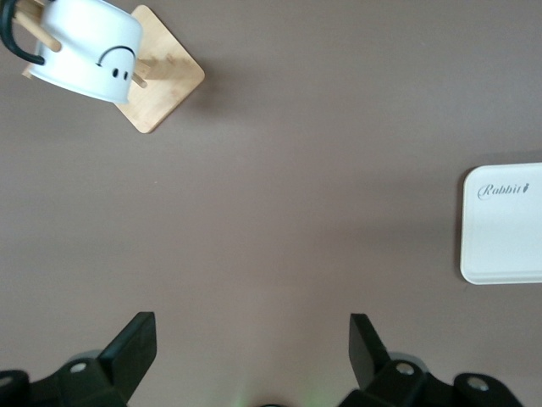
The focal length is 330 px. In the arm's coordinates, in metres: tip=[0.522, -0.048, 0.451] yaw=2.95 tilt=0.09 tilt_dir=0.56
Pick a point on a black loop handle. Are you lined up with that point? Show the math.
Black loop handle: at (19, 51)
Going straight down, the gripper lands at: (284, 203)
Error right in the image: about -0.242 m
Error up in the image: about 0.190 m
Image right, in the arm's axes = (cos(yaw), sin(yaw)) = (cos(2.95), sin(2.95)) = (-0.982, 0.190)
Image up, in the arm's axes = (-sin(yaw), cos(yaw)) = (-0.190, -0.982)
Move = error right * image right + error up * image up = -0.242 * (-0.982, 0.190) + 0.190 * (-0.190, -0.982) = (0.202, -0.233) m
Goal = tip + move = (0.522, -0.048) + (0.202, -0.233) = (0.724, -0.281) m
Distance to move = sqrt(0.202^2 + (-0.233)^2) = 0.308 m
Lined up (within 0.02 m)? 0.308 >= 0.02, so no
